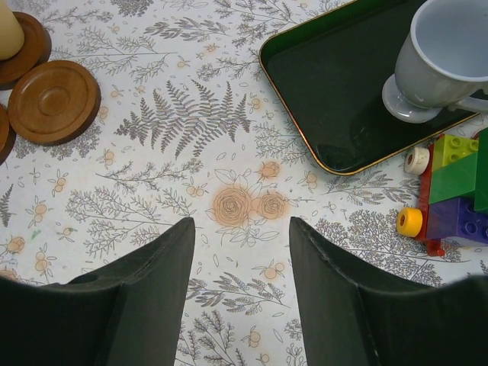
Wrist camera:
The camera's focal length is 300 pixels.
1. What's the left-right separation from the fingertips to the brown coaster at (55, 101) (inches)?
Left: 8.9 inches
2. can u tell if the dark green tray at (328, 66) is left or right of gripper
Right
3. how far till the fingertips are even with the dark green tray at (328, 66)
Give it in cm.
Around 24.7 centimetres
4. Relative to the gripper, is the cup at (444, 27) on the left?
No
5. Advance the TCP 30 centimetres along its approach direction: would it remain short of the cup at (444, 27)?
No
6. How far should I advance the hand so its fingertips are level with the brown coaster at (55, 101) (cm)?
Around 22.5 centimetres
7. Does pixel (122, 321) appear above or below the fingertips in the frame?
Below
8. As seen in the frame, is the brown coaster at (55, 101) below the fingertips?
No
